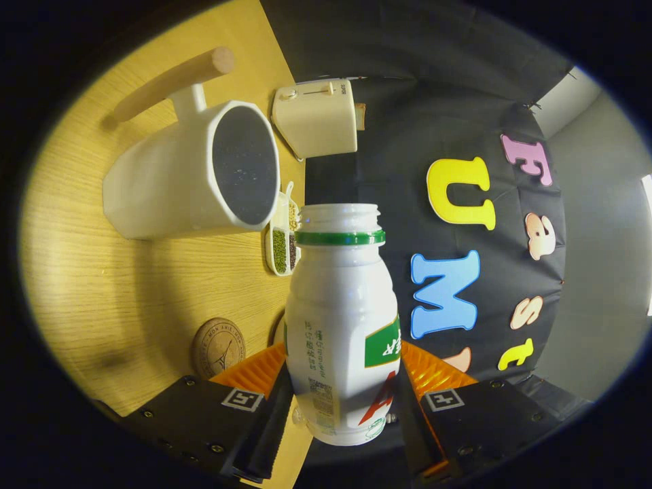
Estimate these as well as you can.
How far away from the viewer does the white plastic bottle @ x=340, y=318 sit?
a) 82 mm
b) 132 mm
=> a) 82 mm
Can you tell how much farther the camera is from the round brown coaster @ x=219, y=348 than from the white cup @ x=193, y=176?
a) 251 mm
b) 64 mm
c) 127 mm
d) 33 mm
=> c) 127 mm
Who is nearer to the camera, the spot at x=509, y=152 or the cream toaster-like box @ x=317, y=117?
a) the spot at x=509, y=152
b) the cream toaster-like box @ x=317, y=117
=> b) the cream toaster-like box @ x=317, y=117
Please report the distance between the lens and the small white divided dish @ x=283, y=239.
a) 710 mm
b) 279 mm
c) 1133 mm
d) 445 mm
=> d) 445 mm
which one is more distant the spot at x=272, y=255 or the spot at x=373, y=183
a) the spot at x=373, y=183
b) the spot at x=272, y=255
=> a) the spot at x=373, y=183
